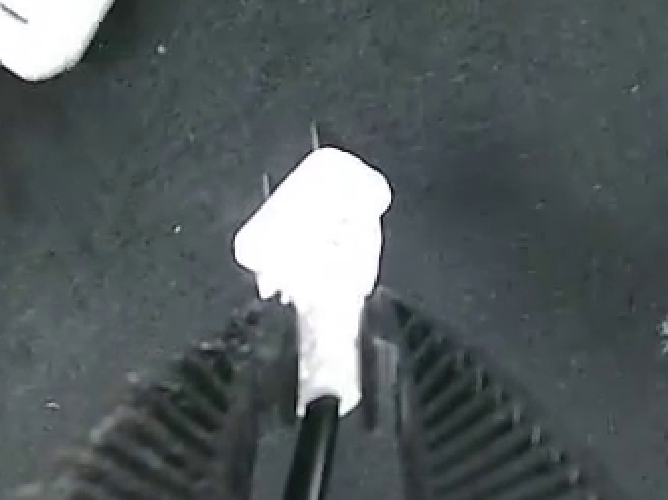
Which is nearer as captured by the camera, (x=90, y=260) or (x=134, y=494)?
(x=134, y=494)

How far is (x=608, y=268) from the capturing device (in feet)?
0.671

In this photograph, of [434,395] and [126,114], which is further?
[126,114]

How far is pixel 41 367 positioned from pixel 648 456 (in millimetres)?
145

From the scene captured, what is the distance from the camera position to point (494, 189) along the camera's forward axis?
19.7 centimetres

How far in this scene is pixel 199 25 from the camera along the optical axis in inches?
7.19

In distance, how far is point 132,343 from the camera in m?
0.209

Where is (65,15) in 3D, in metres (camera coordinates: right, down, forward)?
(-0.048, -0.042, 0.166)

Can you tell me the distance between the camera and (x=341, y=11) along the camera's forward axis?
18.2cm

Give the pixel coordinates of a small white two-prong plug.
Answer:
(320, 247)

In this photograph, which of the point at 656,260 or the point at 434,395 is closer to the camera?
the point at 434,395

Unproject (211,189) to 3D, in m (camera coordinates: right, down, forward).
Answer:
(-0.026, -0.013, 0.196)

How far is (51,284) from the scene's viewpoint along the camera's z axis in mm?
204

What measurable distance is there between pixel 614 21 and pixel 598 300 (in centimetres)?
6.3

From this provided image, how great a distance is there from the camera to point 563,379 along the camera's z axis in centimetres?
21.6

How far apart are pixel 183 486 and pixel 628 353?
0.144 m

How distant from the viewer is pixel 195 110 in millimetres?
189
